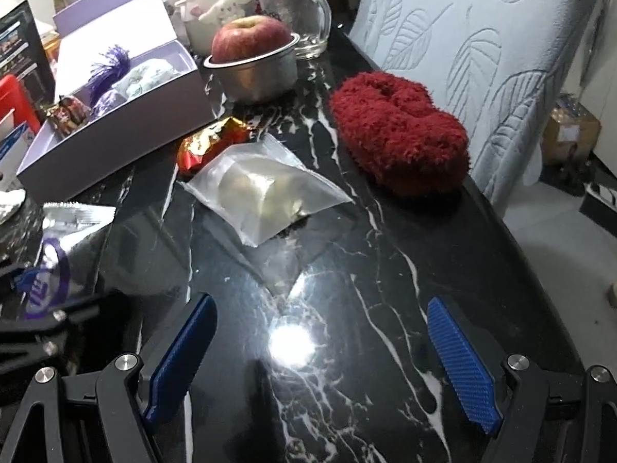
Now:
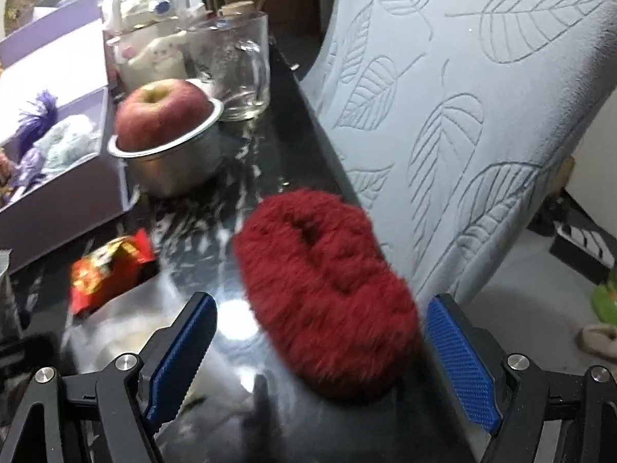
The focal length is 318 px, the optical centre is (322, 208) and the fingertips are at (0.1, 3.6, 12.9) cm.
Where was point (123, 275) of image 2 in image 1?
[233, 139]
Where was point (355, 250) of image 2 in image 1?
[419, 98]
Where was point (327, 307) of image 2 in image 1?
[407, 120]
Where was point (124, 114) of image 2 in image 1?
[222, 37]
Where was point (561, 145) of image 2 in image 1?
[560, 53]
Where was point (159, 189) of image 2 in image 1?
[249, 96]
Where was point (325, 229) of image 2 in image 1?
[396, 88]
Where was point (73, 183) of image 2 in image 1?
[165, 96]
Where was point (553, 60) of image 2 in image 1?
out of view
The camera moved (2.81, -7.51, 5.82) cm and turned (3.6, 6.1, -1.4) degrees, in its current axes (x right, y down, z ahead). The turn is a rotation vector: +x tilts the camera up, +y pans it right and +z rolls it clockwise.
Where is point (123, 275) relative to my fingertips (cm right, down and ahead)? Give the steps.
Match in image 1: (233, 139)
Lens distortion: too large to triangulate
Estimated depth ≈ 15.6 cm
Right of the camera ≈ -11.5 cm
Down from the camera ≈ 3.9 cm
Offset = (right, down, depth) − fingertips = (-11.5, 3.9, 15.6) − (0.1, 3.6, 12.9) = (-11.6, 0.3, 2.7) cm
Between the fingers? no
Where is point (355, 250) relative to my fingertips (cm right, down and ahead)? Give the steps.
Match in image 1: (419, 98)
Lens distortion: too large to triangulate
Estimated depth ≈ 13.9 cm
Right of the camera = (x − centre x) × depth / focal length = (355 − 322) × 13.9 / 318 = 1.4 cm
Down from the camera = (y − centre y) × depth / focal length = (250 − 208) × 13.9 / 318 = 1.8 cm
Offset = (right, down, depth) − fingertips = (1.4, 1.8, 13.9) − (0.1, 3.6, 12.9) = (1.3, -1.8, 1.0) cm
Between the fingers? maybe
